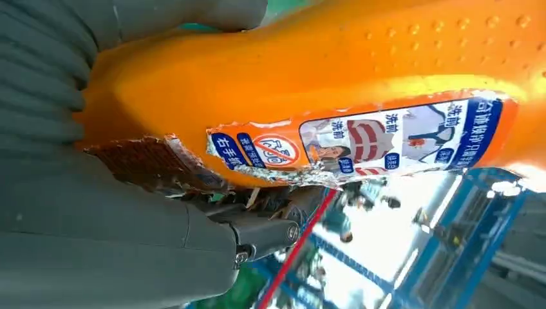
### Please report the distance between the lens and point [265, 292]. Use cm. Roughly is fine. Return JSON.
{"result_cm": 227}

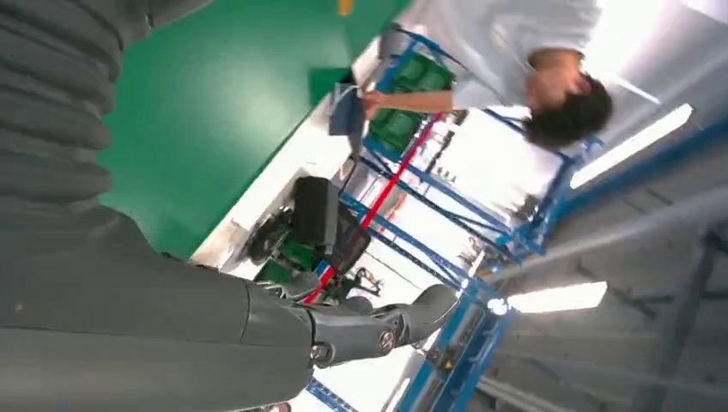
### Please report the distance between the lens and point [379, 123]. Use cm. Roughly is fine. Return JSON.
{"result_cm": 308}

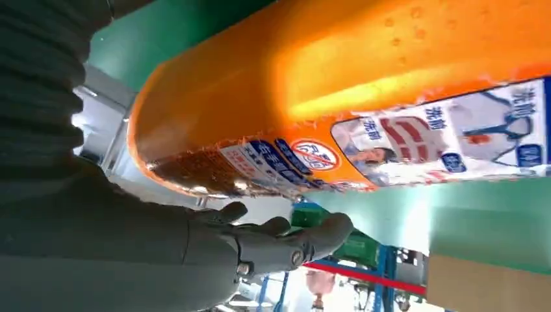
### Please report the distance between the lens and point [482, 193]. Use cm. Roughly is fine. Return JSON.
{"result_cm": 26}

